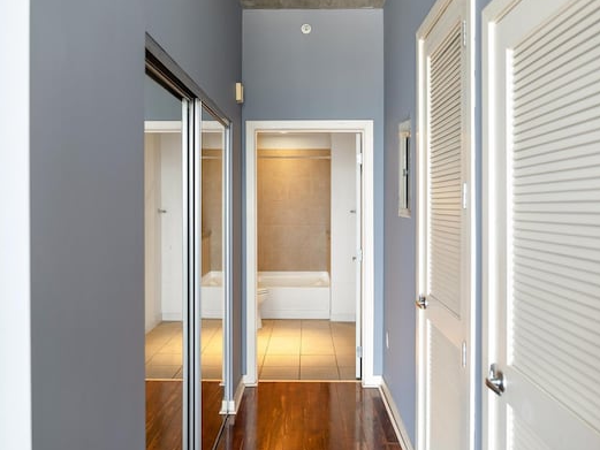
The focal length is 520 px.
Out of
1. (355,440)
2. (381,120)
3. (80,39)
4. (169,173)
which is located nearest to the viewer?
(80,39)

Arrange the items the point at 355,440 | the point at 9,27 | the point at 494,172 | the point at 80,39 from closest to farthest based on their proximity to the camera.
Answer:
the point at 9,27 → the point at 80,39 → the point at 494,172 → the point at 355,440

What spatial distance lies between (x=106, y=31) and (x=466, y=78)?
1.20 meters

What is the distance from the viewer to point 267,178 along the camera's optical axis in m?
7.08

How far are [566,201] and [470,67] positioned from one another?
0.77 metres

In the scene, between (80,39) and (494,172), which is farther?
(494,172)

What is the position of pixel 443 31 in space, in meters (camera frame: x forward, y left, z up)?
(2.16, -0.60, 0.81)

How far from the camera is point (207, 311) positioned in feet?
9.07

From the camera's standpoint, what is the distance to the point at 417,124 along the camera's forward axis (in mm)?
2656

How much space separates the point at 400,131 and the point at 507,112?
5.74ft

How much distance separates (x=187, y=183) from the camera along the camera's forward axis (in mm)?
2297

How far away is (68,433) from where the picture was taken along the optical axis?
1.06 metres

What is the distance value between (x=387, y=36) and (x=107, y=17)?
2934mm

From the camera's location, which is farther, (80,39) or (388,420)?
(388,420)

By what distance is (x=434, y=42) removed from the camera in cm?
234

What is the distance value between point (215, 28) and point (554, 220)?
2.19 metres

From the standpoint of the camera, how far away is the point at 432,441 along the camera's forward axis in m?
2.43

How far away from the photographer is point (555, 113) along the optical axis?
122cm

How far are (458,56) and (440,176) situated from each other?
0.53m

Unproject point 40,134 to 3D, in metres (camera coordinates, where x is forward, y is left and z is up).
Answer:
(0.94, 0.47, 0.17)

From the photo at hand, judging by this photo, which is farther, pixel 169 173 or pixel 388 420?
pixel 388 420

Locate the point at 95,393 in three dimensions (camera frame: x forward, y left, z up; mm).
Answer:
(1205, 477, -391)

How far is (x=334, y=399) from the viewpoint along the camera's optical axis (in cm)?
381
